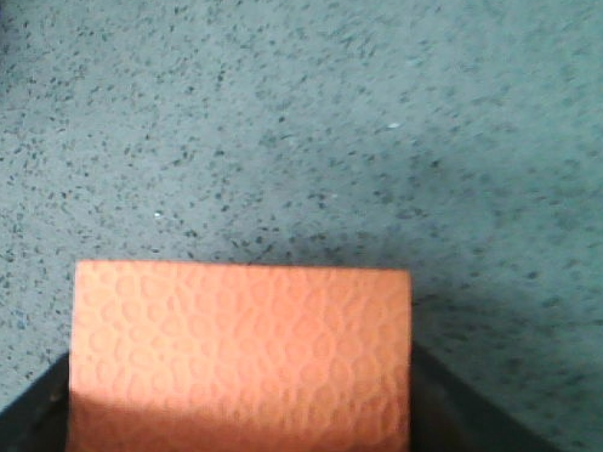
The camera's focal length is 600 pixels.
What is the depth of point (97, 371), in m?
0.102
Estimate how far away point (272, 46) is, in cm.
22.4
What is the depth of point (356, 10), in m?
0.223
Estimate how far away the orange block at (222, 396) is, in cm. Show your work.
Actual size ≈ 5.5 cm
Edges: (70, 394), (407, 400)
Size in the image = sqrt((407 - 70)^2 + (400 - 394)^2) = 337 px
Distance from the camera = focal length * actual size / size in the image = 600 * 5.5 / 337 = 9.8 cm
